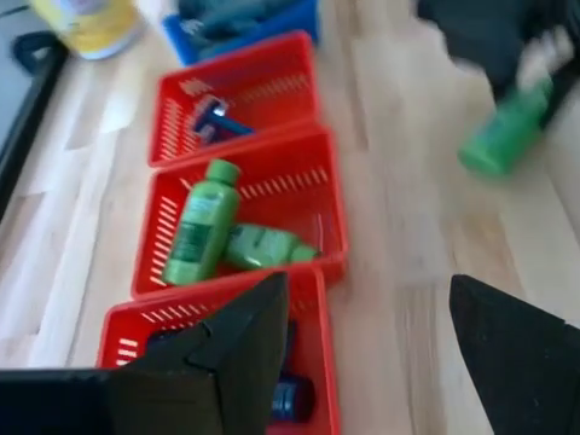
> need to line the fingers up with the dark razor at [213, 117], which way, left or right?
left
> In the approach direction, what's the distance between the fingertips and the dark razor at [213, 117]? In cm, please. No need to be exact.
30
